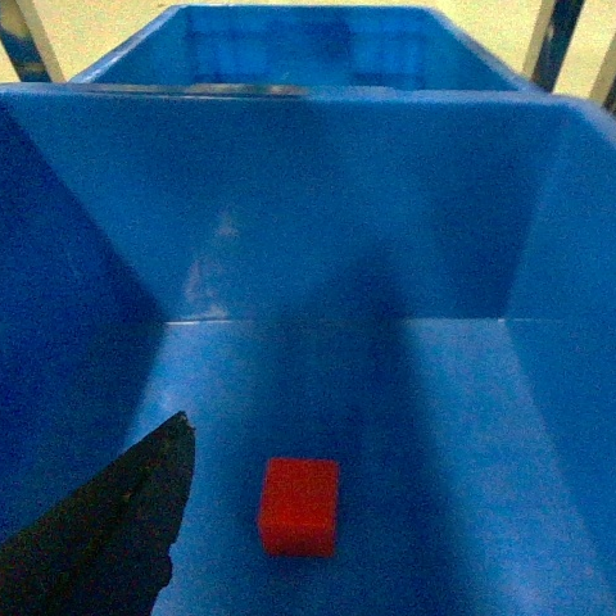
how wide the block is?
a) 2.1 centimetres
b) 12.5 centimetres
c) 6.9 centimetres
d) 3.8 centimetres
d
Depth estimate for the block, please.
a) 24.8 centimetres
b) 40.8 centimetres
a
